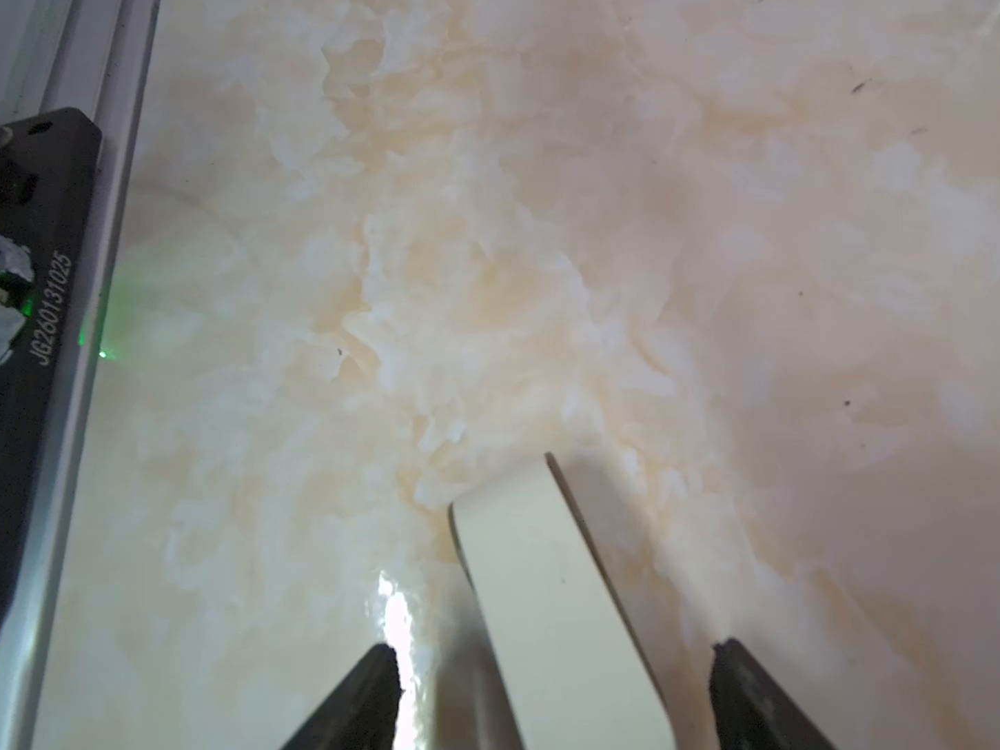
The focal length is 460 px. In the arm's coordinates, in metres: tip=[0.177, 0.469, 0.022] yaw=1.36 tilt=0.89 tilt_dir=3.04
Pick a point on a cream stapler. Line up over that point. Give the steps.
Cream stapler: pixel (539, 562)
Going straight down, the gripper lands at: (546, 668)
Gap right in the image ≈ 0.001 m
Gap up in the image ≈ 0.018 m
Image right, in the arm's axes = (cos(yaw), sin(yaw)) = (cos(1.36), sin(1.36)) = (0.209, 0.978)
Image up, in the arm's axes = (-sin(yaw), cos(yaw)) = (-0.978, 0.209)
Move = gap right · image right + gap up · image up = 0.001 · (0.209, 0.978) + 0.018 · (-0.978, 0.209) = (-0.017, 0.005) m
Goal = tip + move = (0.177, 0.469) + (-0.017, 0.005) = (0.160, 0.474) m
Distance to move = √((-0.017)² + 0.005²) = 0.018 m
Lined up to begin with (within 0.02 m)? 0.018 < 0.02, so yes
